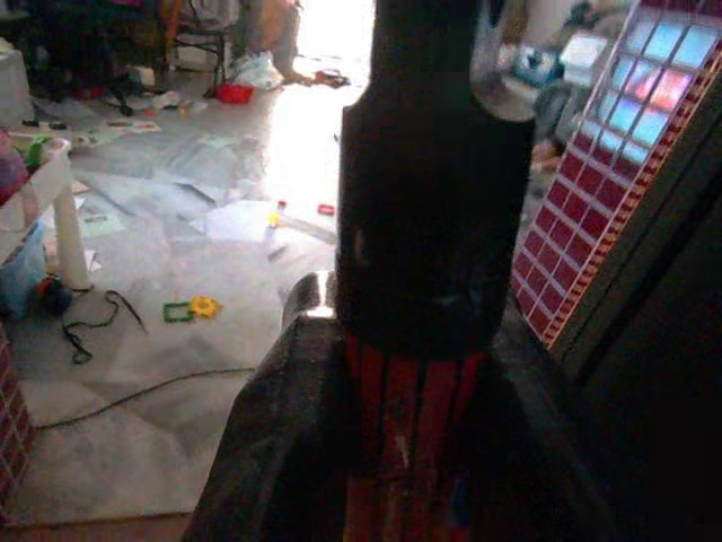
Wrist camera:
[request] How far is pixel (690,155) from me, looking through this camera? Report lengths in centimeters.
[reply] 59.6 cm
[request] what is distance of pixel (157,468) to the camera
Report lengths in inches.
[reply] 34.0 in
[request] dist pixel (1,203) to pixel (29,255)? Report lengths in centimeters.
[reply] 34.1 cm
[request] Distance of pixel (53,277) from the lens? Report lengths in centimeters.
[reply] 112.6 cm
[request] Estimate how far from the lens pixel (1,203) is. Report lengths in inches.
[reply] 30.7 in
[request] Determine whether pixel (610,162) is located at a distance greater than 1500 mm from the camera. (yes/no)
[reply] no
